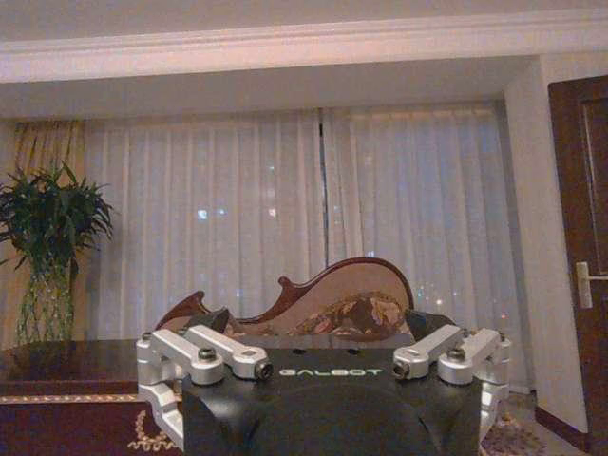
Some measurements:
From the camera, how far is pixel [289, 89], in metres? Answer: 2.655 metres
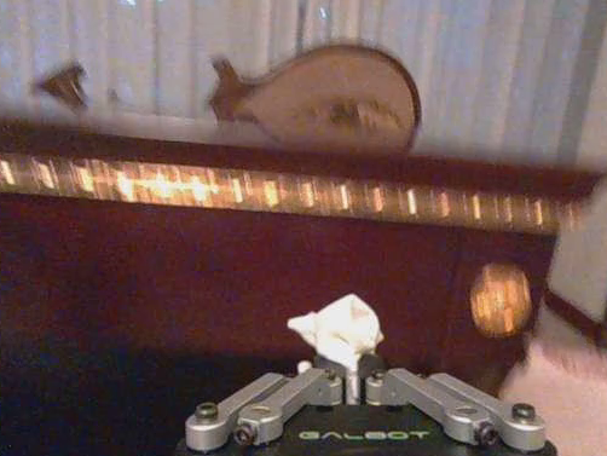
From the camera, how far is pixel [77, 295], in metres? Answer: 0.332 metres
